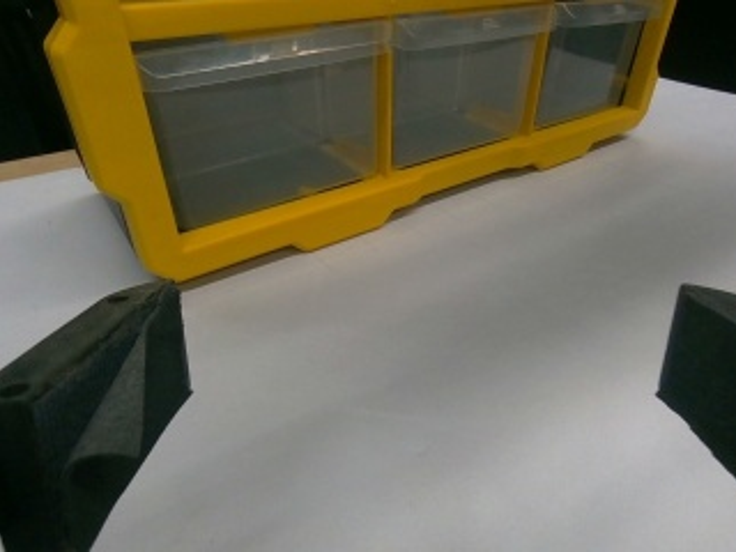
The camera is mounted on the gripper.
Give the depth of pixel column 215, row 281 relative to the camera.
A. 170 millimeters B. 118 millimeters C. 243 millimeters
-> C
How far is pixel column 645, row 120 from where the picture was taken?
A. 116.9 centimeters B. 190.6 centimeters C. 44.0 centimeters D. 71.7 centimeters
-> C
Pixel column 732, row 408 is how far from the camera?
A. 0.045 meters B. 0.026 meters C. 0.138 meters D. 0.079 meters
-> D
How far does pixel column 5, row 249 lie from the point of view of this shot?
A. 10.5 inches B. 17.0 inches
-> A
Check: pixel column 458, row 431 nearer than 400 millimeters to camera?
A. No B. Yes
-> B
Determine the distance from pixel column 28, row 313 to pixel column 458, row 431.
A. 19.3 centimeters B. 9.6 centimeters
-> A
